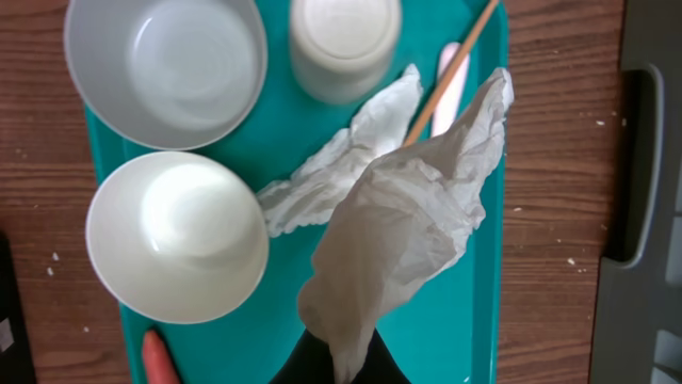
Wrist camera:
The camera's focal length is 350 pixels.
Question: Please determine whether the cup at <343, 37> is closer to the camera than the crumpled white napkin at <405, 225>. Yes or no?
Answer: No.

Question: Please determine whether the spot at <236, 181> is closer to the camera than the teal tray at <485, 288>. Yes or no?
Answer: Yes.

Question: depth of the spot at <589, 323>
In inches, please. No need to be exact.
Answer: 12 inches.

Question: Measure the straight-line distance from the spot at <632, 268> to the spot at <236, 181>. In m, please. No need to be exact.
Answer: 0.31 metres.

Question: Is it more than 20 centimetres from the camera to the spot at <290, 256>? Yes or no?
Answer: Yes.

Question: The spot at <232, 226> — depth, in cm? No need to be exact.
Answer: 27 centimetres.

